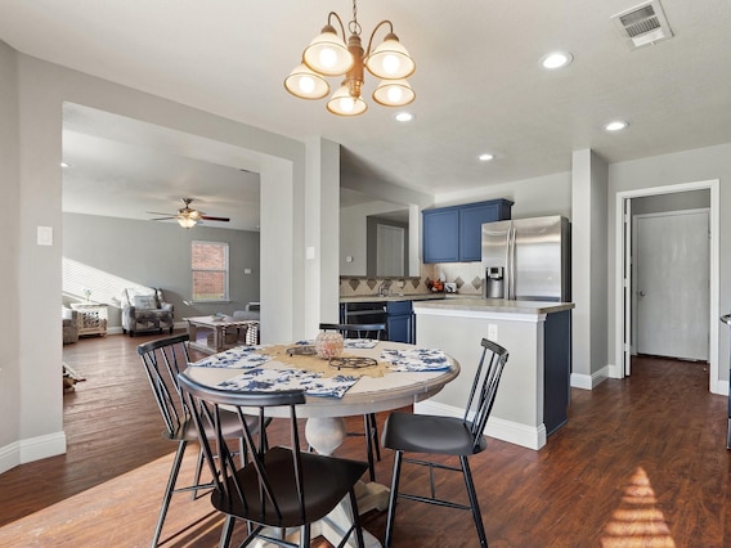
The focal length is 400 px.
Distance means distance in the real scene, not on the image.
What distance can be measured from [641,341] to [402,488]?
516cm

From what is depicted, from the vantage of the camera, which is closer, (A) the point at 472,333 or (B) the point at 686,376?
(A) the point at 472,333

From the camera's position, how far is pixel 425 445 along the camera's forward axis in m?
1.59

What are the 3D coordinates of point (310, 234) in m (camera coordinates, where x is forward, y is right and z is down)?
(3.90, -0.52, -0.37)

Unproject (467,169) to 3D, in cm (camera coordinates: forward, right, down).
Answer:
(487, 125, -128)

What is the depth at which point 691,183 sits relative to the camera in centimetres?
395

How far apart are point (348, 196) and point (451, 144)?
10.1 ft

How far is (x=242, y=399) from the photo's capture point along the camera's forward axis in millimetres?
1087

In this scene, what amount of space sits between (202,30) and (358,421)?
2795 mm

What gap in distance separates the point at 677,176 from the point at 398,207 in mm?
3775

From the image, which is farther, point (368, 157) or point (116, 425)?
point (368, 157)

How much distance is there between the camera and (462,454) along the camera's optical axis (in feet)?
5.06

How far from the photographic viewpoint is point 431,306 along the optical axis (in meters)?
3.07

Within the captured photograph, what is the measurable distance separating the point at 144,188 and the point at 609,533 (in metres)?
6.64

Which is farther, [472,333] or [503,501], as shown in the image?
[472,333]

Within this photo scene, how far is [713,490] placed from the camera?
2034 millimetres

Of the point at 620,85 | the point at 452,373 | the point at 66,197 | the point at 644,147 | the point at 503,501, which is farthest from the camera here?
the point at 66,197

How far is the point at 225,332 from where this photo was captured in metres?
6.47

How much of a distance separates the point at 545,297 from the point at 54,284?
433cm

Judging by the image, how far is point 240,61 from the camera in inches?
98.7

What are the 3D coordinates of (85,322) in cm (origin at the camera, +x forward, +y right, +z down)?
(783, -523, 91)

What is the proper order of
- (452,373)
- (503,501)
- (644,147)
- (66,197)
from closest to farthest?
(452,373) < (503,501) < (644,147) < (66,197)

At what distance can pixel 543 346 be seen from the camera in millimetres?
2615
